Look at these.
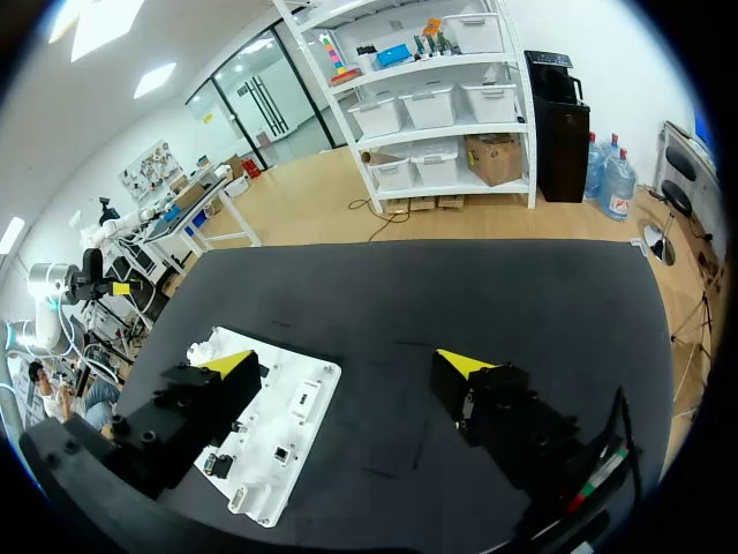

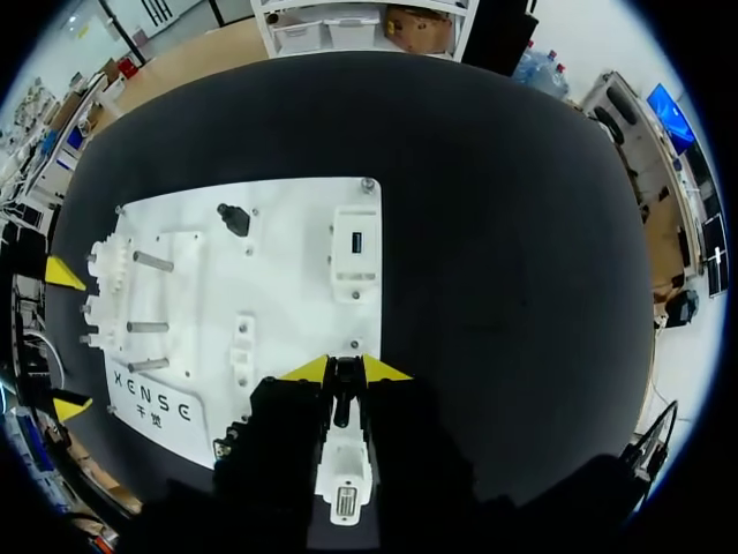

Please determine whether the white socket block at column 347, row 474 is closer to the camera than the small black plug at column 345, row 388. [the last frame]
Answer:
No
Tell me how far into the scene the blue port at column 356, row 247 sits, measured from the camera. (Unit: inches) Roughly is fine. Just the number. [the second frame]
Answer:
5
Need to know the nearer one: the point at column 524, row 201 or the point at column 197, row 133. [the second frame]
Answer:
point at column 524, row 201
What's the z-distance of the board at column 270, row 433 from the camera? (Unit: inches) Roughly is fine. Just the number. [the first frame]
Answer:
10
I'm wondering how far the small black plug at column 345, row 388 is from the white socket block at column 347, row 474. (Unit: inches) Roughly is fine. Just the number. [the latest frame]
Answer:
4
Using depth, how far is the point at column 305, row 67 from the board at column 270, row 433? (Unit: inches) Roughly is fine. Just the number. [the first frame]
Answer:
132
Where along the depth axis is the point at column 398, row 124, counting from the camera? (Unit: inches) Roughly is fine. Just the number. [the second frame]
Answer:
7
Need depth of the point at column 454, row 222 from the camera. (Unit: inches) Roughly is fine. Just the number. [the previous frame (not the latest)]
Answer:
55
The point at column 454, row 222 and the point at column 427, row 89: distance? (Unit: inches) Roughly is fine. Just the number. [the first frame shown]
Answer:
32
